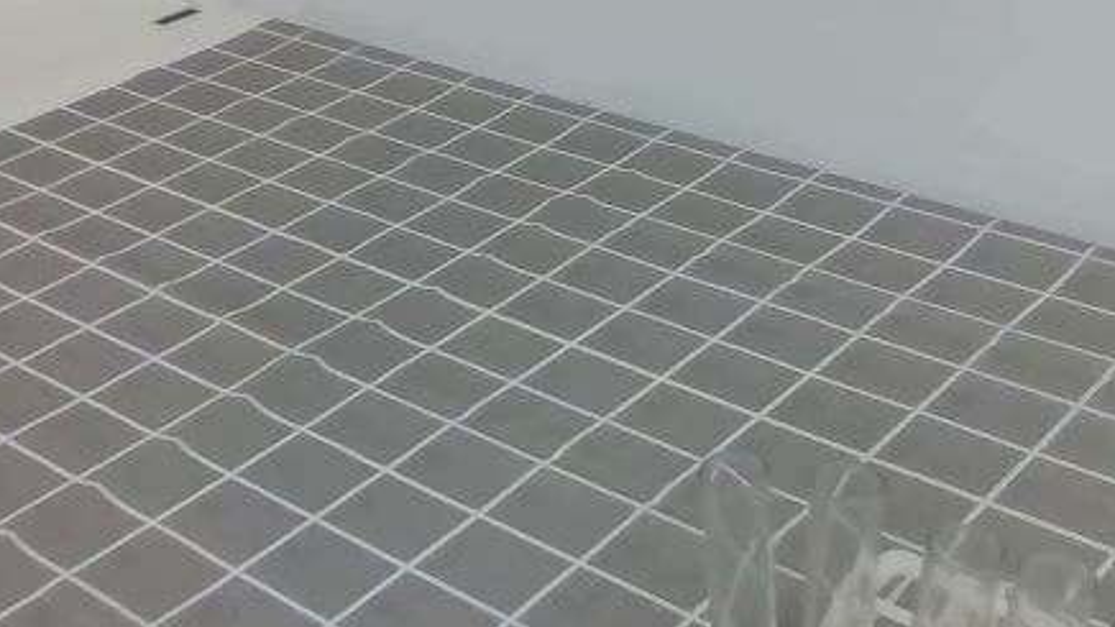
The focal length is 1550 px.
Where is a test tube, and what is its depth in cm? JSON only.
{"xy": [732, 479], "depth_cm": 57.4}
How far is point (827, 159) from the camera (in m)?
0.795
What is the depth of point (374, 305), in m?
0.701
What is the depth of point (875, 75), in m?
0.755
